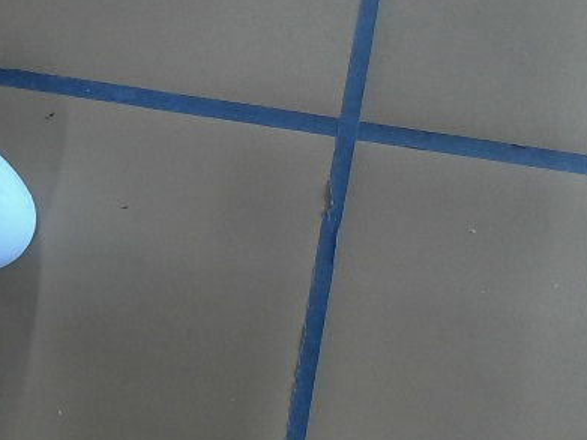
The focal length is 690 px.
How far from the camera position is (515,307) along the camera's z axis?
1.161 feet

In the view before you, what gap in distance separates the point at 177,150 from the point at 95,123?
4.7 cm

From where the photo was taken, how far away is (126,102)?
0.375 meters

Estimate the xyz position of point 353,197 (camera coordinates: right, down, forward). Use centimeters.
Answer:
(3.1, -1.2, 36.4)

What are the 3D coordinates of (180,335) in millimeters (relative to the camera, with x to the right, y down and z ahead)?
(-59, 60, 358)

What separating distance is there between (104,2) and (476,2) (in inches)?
7.88

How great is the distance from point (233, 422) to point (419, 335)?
10.5 cm

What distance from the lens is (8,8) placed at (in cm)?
38.5

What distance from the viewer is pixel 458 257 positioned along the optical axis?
1.175 ft

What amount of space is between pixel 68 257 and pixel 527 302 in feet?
0.788

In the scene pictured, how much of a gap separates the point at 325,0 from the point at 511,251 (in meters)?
0.165

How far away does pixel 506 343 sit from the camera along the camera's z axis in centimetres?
35.2

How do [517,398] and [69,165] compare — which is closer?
[517,398]

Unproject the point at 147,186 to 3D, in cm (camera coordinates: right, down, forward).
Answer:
(-7.7, -1.7, 36.9)

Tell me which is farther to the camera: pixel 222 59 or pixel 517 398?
pixel 222 59

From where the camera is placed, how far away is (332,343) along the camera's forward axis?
35.5 cm

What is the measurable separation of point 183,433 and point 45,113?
0.609ft

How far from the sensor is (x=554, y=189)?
0.361 meters

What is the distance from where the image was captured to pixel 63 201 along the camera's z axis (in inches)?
14.56

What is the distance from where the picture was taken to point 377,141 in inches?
14.47
